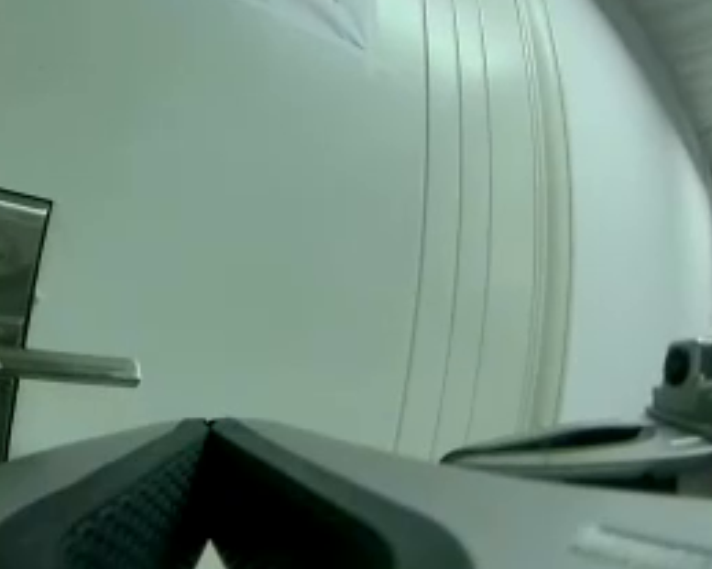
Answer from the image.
The point at (402,23) or the point at (251,402), which one's closer?
point at (251,402)

The point at (435,281) or the point at (336,221), which one's closer?
point at (336,221)

The point at (545,246) or the point at (215,86), which one's closer?
point at (215,86)

I need to know if the point at (380,273) is closer than 1100 millimeters to the camera. Yes or no?
Yes

